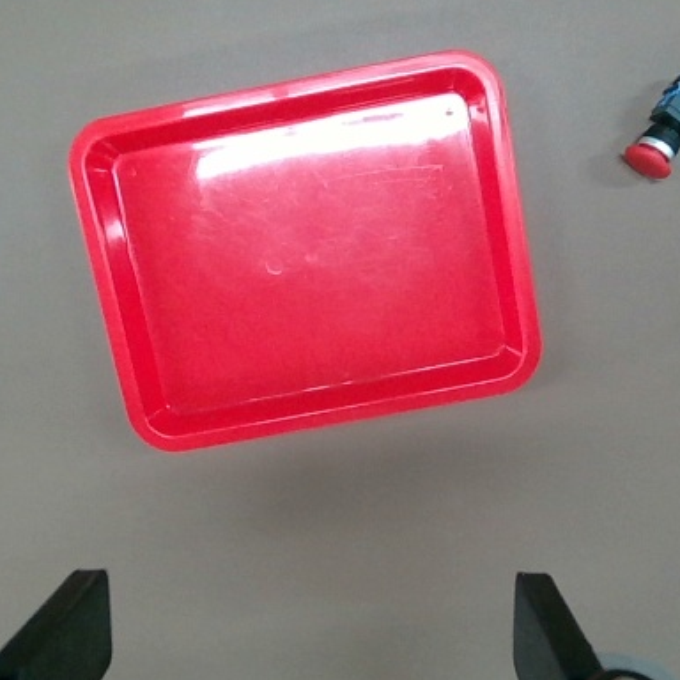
Which side of the fingers is the red tray at (309, 250) on, and how far over in mm? A rough figure will do. 29 mm to the left
How far in front of the tool tip does the red tray at (309, 250) sit along the gripper's pointing direction, ignoring sideways offset in mm? A rough figure will do. ~393 mm
